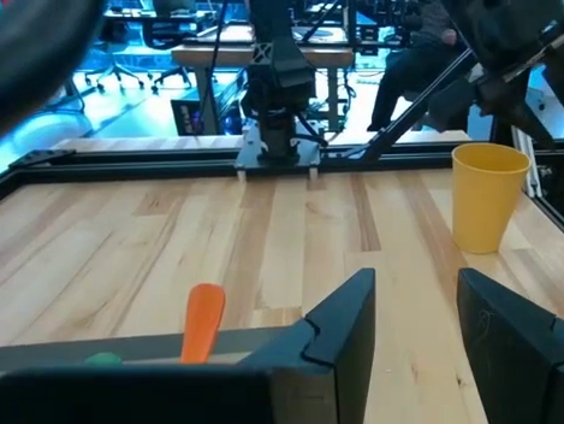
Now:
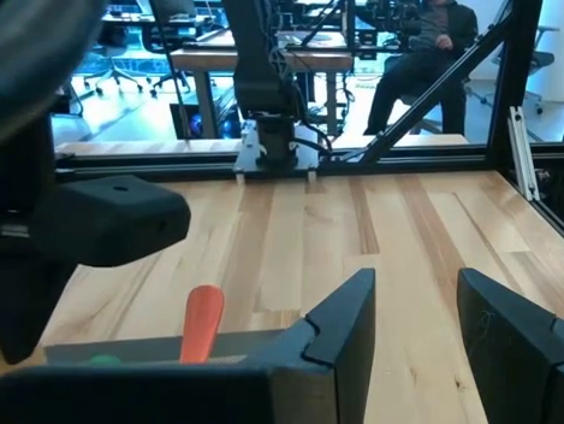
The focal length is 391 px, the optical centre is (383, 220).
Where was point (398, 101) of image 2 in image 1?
[401, 97]
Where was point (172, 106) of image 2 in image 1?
[173, 102]
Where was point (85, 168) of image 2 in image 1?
[87, 164]
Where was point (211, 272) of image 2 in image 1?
[212, 270]
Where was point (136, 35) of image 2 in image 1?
[137, 31]
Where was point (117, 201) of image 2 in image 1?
moved
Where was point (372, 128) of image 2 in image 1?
[374, 124]
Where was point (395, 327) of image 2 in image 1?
[396, 324]
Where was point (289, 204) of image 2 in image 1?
[290, 200]
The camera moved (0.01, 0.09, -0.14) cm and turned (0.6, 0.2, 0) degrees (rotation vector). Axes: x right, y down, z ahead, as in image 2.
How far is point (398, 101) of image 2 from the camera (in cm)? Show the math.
Same point in image 1: (401, 97)
Lens distortion: small
Without the rotation = (401, 97) rotated by (-0.6, -0.2, 0) degrees = (400, 102)
Parallax in x = 400 - 398 = 2 px, too small to triangulate
Depth: about 210.9 cm
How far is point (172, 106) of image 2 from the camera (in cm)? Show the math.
Same point in image 1: (173, 102)
Lens distortion: small
Without the rotation = (173, 102) rotated by (-0.6, -0.2, 0) degrees = (172, 106)
Parallax in x = 172 - 172 = 0 px, too small to triangulate
Depth: about 233.4 cm
